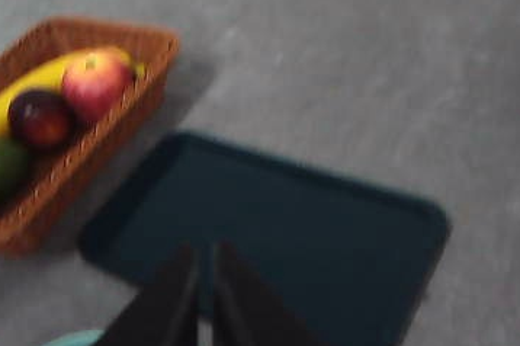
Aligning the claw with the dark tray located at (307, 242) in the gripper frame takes 8 cm right and 21 cm down.
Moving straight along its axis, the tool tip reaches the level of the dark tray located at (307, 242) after 33 cm.
